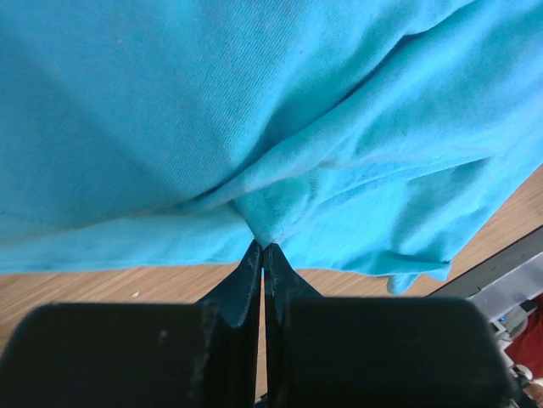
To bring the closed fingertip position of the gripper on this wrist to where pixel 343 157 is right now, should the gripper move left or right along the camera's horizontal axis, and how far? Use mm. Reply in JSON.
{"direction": "right", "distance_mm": 33}

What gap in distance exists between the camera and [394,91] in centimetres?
13.3

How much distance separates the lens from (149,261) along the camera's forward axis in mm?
155

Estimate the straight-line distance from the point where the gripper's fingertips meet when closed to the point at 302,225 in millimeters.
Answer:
40

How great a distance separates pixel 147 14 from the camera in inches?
3.56

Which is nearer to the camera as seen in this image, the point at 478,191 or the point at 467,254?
the point at 478,191

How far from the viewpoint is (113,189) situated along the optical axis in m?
0.120

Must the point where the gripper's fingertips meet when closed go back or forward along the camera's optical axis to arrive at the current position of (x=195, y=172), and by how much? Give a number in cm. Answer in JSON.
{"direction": "back", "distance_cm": 2.3}

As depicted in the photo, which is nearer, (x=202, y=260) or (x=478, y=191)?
(x=202, y=260)

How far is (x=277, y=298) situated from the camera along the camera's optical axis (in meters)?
0.082

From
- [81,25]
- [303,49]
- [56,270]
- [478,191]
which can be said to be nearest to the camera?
[81,25]

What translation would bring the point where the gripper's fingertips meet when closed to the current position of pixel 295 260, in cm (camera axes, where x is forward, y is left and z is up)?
(6.5, -1.8, -1.7)

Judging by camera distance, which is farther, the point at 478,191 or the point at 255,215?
the point at 478,191

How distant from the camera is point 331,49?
11.9 centimetres

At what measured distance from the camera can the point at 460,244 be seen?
28.2cm

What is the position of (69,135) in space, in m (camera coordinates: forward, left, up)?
(0.103, 0.064, 0.022)

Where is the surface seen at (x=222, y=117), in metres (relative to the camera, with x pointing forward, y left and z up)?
(0.116, 0.017, 0.031)

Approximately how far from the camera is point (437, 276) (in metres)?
0.304

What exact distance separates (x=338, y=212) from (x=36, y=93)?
152 mm

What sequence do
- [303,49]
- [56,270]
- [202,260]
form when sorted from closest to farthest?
[303,49] → [56,270] → [202,260]

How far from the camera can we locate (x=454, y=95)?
0.479 ft

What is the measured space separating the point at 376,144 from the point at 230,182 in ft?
0.205

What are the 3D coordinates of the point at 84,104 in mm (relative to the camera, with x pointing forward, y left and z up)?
(99, 56, 30)

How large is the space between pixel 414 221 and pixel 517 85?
0.109 meters

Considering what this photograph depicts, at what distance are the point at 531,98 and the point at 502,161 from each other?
6.8 centimetres

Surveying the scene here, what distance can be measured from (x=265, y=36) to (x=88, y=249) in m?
0.107

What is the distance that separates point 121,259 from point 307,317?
13.4 cm
